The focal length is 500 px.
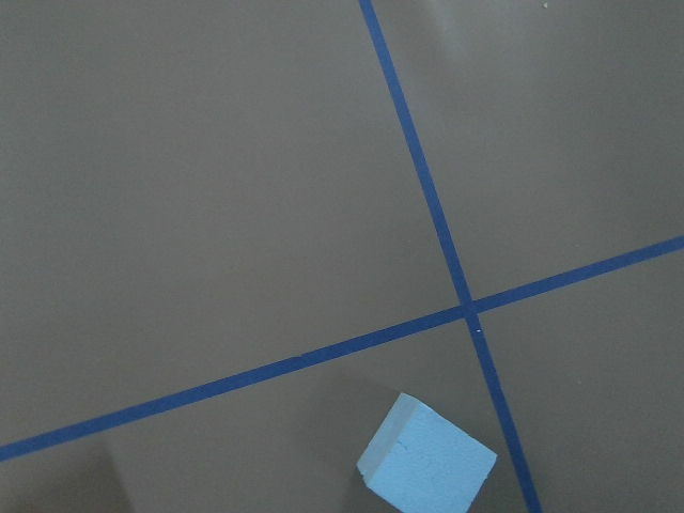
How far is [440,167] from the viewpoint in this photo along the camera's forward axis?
39.5 centimetres

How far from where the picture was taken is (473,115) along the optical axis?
40.5 cm

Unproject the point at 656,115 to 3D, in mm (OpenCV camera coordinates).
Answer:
(266, -121, 419)

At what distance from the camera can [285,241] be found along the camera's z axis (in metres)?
0.375

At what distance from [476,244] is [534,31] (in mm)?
195

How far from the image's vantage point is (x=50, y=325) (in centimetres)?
35.1

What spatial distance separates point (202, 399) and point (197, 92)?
0.764ft

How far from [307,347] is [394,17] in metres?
0.280

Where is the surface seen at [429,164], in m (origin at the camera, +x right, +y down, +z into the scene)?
(0.069, -0.076, 0.395)

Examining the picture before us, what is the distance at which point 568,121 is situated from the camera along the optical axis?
0.411 metres

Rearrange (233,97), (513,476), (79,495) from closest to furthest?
(79,495)
(513,476)
(233,97)

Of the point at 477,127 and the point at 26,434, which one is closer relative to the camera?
the point at 26,434

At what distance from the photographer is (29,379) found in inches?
13.53

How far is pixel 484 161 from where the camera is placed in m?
0.399

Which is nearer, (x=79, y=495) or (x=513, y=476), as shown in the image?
(x=79, y=495)

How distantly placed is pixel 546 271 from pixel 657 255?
0.095 metres

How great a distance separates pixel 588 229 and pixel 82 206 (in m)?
0.389

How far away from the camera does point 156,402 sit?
0.348m

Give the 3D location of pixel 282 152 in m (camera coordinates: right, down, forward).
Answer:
(-0.047, -0.083, 0.387)

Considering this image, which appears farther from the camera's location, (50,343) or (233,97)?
(233,97)

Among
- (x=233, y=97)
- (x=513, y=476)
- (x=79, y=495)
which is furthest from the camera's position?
(x=233, y=97)

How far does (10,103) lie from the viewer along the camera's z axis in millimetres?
376

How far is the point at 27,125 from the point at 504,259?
1.241ft
